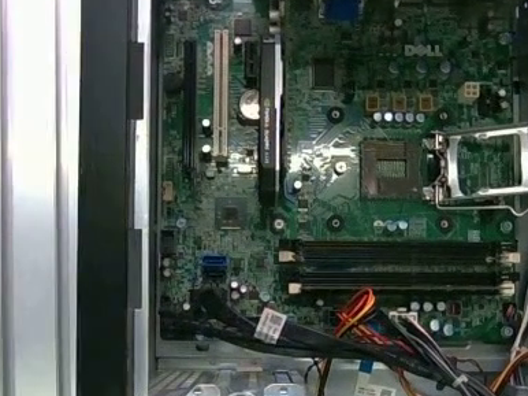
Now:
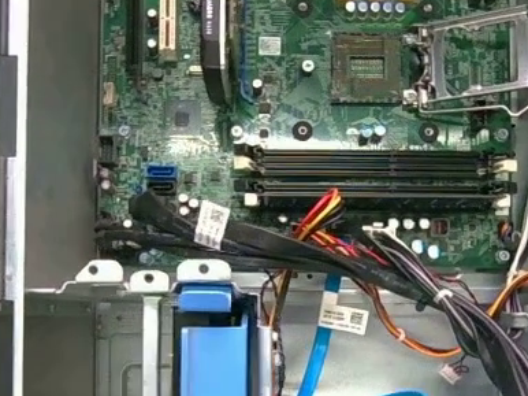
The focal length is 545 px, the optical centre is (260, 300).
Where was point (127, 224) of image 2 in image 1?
[186, 307]
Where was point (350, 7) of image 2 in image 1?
[378, 117]
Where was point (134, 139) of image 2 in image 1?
[190, 230]
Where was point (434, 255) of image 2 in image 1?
[449, 332]
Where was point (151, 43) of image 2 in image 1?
[205, 148]
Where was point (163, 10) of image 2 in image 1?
[216, 122]
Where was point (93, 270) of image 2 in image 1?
[198, 392]
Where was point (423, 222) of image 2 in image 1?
[440, 305]
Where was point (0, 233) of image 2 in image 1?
[130, 369]
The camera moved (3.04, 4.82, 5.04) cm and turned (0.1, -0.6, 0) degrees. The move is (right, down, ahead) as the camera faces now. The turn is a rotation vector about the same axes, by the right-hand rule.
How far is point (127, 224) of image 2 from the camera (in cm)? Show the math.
In image 1: (186, 307)
Lens distortion: small
Without the rotation = (186, 307) rotated by (-0.1, 0.6, 0) degrees = (192, 308)
Shift in y = 308 - 224 = 84 px
Pixels from centre = 308 - 300 = 8 px
Depth = (focal length × move down - pixels from centre × move ahead) / shift = (545 × 4.82 - 8 × 5.04) / 84 = (2626.9 - 40.32) / 84 = 2586.58 / 84 = 30.8 cm
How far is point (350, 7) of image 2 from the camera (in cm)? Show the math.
In image 1: (378, 117)
Lens distortion: small
Without the rotation = (378, 117) rotated by (-0.1, 0.6, 0) degrees = (384, 118)
Shift in y = 118 - 7 = 111 px
Pixels from centre = 118 - 300 = -182 px
Depth = (focal length × move down - pixels from centre × move ahead) / shift = (545 × 4.82 - (-182) × 5.04) / 111 = (2626.9 - (-917.28)) / 111 = 3544.18 / 111 = 31.9 cm
